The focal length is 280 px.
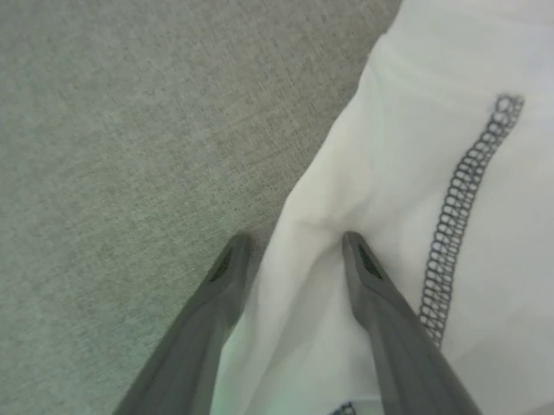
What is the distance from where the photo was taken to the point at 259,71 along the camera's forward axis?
97 mm

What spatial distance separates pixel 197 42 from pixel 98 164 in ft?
0.180

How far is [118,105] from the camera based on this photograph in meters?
0.104

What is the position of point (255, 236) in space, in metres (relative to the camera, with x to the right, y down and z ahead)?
(-0.007, 0.010, 0.096)

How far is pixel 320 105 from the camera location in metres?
0.094

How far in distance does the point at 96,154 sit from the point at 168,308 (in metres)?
0.059

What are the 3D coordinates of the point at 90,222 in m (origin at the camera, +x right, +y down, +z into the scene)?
(-0.064, 0.005, 0.103)

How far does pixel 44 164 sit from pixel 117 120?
3.1 cm

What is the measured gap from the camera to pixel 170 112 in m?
0.101

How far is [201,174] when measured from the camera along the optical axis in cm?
9.8

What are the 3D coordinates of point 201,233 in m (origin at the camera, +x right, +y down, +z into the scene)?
(-0.025, 0.009, 0.097)

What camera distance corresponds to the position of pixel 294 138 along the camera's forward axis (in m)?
0.094

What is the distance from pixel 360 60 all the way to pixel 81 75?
100 mm

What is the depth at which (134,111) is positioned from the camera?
0.338 ft

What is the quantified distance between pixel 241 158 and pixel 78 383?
9.5 centimetres

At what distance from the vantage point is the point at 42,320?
104 mm

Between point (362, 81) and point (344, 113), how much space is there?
0.012m

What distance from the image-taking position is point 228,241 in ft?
0.310
